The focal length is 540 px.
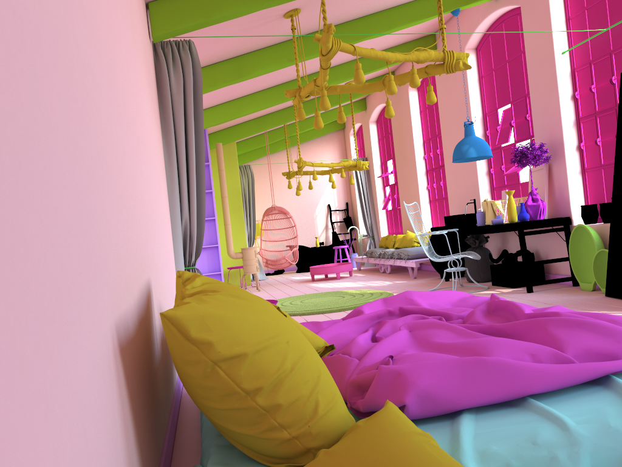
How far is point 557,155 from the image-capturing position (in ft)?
21.1

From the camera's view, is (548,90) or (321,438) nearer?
(321,438)

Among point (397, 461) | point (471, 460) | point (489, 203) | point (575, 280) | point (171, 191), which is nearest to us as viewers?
point (397, 461)

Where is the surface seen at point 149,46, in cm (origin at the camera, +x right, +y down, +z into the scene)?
(-127, -152, 423)

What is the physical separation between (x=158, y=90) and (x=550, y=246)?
4993 millimetres

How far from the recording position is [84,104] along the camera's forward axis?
135 centimetres

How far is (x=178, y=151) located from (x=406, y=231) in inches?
296

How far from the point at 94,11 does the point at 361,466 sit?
1549 millimetres

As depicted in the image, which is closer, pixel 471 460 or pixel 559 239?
pixel 471 460

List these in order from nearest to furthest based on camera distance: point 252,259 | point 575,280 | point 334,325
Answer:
point 334,325
point 575,280
point 252,259

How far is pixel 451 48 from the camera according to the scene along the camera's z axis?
28.6 ft

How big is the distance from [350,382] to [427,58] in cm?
370

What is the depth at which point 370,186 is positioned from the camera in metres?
13.5

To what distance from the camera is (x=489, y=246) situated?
8.20 m

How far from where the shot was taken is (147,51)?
3952 millimetres

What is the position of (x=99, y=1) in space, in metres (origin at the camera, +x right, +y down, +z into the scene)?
(-0.71, -0.80, 1.81)

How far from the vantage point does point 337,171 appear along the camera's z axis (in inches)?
431

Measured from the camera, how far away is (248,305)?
5.75ft

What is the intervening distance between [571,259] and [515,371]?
4661 millimetres

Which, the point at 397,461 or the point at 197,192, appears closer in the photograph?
the point at 397,461

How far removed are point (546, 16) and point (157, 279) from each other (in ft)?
19.0

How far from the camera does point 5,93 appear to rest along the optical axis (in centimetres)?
77

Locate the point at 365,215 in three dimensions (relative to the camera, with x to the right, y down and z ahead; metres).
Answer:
(1.35, -0.60, 13.38)
